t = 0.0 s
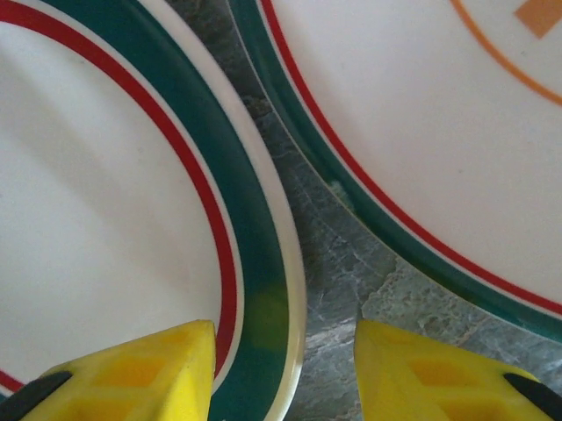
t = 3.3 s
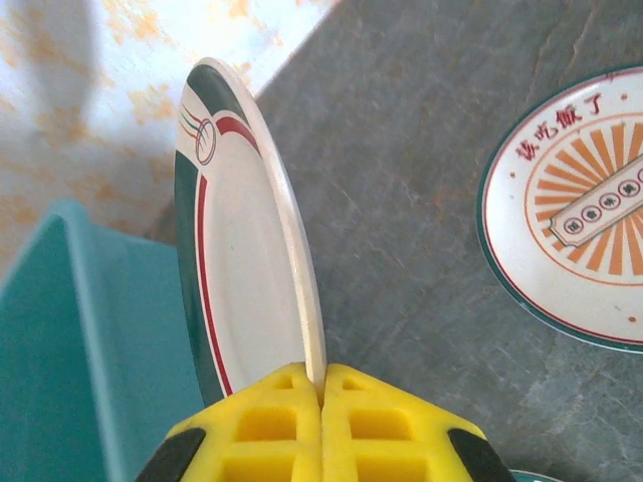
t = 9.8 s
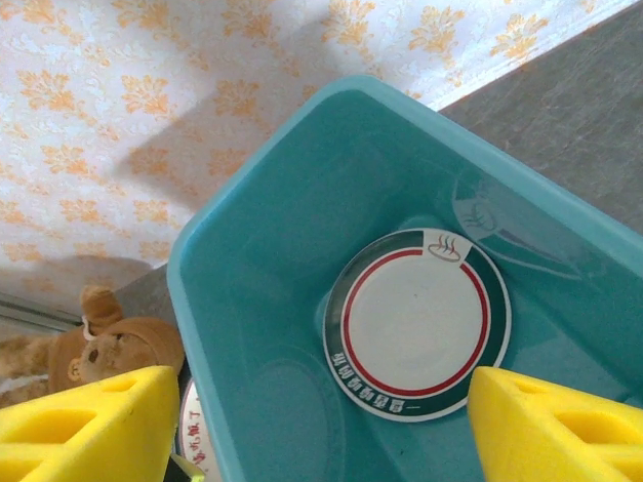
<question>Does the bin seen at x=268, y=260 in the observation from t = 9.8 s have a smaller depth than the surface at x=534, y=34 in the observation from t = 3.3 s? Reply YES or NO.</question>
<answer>NO</answer>
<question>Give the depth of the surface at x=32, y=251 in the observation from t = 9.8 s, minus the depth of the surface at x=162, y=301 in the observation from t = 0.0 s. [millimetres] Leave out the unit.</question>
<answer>496</answer>
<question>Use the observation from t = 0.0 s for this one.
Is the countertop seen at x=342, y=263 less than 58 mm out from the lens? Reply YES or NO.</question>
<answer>NO</answer>
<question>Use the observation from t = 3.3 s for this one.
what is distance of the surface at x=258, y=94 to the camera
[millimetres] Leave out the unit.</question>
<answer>488</answer>
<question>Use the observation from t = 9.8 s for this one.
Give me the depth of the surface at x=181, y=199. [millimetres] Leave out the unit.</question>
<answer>555</answer>
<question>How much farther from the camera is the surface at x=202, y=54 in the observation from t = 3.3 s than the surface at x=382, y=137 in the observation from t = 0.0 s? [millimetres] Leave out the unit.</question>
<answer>359</answer>
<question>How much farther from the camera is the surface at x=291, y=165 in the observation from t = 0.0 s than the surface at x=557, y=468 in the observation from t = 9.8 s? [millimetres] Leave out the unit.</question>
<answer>25</answer>
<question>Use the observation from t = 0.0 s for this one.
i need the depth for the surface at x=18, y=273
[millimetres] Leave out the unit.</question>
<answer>119</answer>
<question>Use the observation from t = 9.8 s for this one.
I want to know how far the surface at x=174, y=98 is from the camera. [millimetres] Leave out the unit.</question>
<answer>432</answer>
